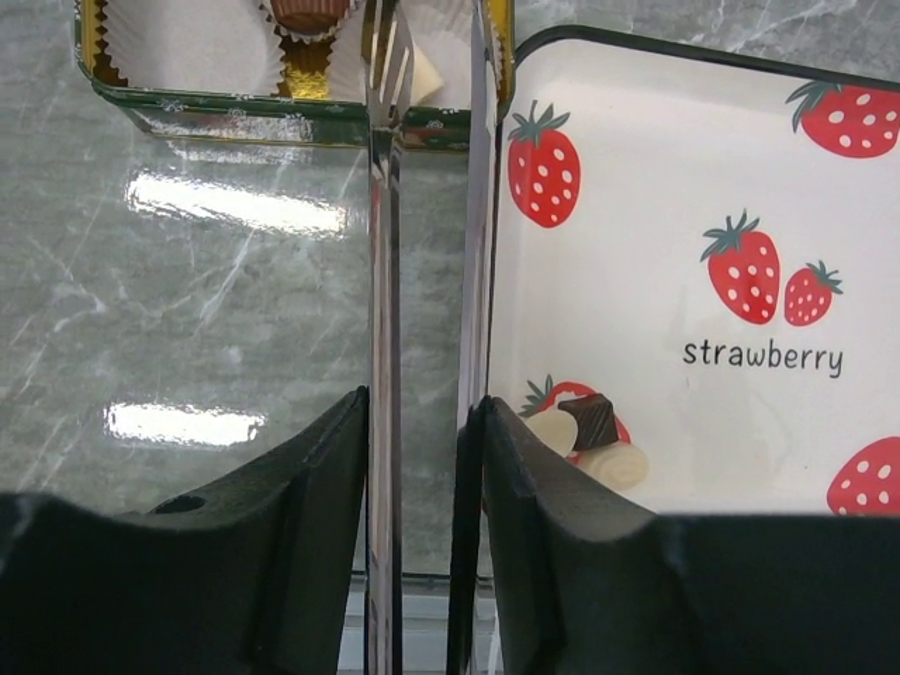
[request] Tell me the sideways offset of the chocolate at pixel column 592, row 411 relative to the end effector.
[a] right 79 millimeters [b] left 79 millimeters
[reply] [a]
[request] Is the tray at pixel column 698, row 232 positioned to the left or right of the gripper in this frame?
[a] left [b] right
[reply] [b]
[request] How far must the jaws travel forward to reach the level of the tray at pixel column 698, row 232?
[a] 75 millimeters [b] 357 millimeters [c] 164 millimeters
[reply] [c]
[request] In the direction the gripper is pointing, how far off is the chocolate at pixel column 592, row 411?
[a] 135 millimeters [b] 72 millimeters
[reply] [b]
